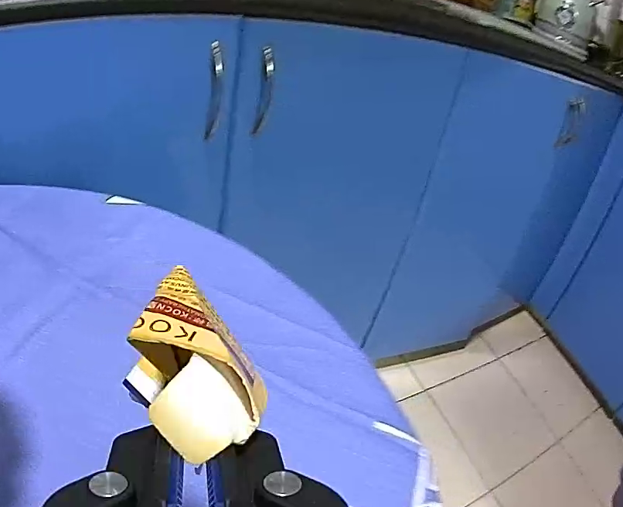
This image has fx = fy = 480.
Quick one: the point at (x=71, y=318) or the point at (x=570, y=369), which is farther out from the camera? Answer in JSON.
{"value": "point at (x=570, y=369)"}
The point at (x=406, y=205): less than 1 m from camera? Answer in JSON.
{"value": true}
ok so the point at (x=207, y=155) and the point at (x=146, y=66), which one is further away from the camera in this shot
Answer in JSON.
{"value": "point at (x=207, y=155)"}
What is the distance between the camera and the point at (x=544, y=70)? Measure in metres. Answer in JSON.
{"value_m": 0.752}
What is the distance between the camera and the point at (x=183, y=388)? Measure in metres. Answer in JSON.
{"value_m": 0.090}
